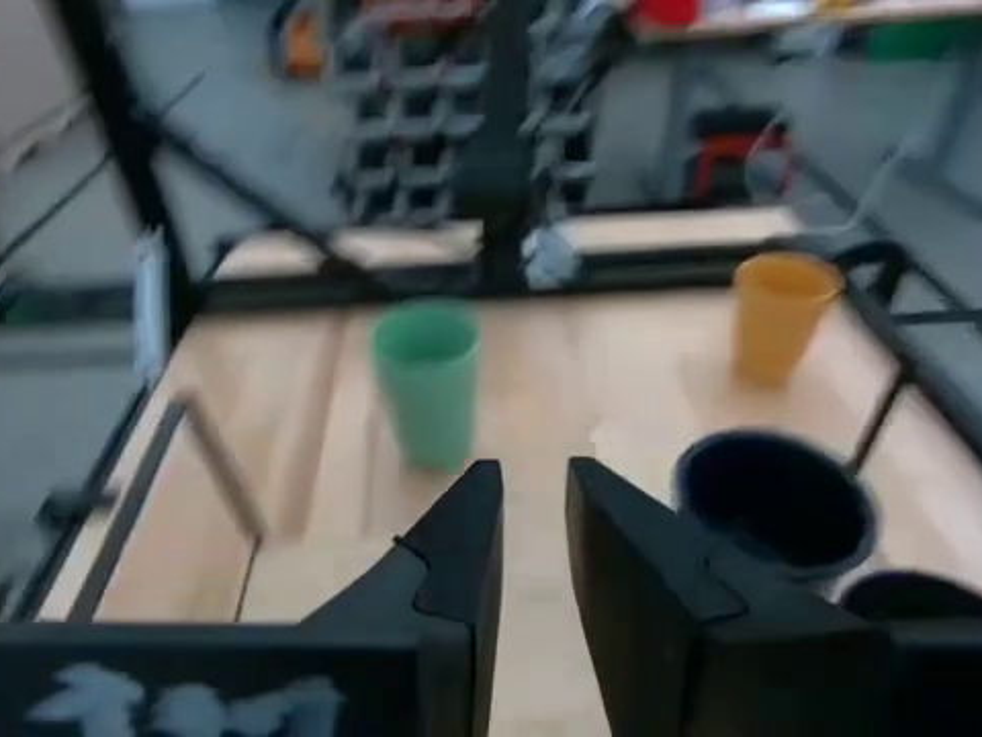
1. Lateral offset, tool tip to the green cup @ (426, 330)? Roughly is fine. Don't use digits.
four centimetres left
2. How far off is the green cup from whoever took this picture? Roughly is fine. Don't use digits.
fifty-three centimetres
